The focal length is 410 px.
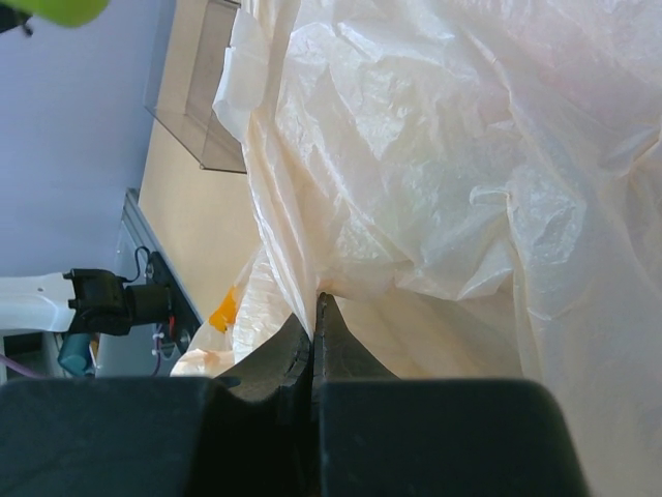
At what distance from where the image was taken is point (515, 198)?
197mm

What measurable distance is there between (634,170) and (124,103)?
753 millimetres

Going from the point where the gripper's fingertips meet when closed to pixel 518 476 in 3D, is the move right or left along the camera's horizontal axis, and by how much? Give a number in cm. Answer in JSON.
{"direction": "right", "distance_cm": 1.9}

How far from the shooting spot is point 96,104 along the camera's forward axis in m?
0.680

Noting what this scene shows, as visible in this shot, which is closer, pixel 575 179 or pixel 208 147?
pixel 575 179

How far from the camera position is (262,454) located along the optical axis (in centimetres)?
5.4

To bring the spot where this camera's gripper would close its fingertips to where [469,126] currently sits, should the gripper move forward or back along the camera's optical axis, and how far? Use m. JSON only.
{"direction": "forward", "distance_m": 0.049}

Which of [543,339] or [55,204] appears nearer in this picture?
[543,339]

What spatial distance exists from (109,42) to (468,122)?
66.5 cm

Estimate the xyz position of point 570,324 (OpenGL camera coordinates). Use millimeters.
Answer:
(117, -36, -200)

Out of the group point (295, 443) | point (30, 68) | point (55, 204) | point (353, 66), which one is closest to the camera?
point (295, 443)

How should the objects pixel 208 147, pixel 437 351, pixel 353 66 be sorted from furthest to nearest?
pixel 208 147 → pixel 437 351 → pixel 353 66

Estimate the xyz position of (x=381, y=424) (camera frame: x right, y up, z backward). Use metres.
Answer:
(0.004, -0.013, -0.031)

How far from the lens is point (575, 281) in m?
0.194

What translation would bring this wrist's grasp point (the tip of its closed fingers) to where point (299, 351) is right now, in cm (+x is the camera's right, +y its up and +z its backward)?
(-0.2, -0.4, 5.5)

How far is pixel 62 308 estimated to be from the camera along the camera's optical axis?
0.516 metres

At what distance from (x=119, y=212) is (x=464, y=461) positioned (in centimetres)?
90.7

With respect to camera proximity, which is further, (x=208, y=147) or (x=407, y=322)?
(x=208, y=147)

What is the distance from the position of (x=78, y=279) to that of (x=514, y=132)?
56.8 cm

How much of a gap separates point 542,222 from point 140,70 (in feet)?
2.348

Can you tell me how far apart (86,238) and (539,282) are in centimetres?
85.4

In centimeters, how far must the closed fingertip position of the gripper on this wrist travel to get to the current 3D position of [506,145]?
12.4

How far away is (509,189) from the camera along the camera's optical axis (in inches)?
7.73

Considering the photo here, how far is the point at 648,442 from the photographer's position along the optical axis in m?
0.197

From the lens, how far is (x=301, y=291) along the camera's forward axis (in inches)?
4.94

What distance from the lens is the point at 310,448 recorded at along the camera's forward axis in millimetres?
53

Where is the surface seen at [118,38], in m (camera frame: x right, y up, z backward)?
(-0.342, 0.339, -0.644)
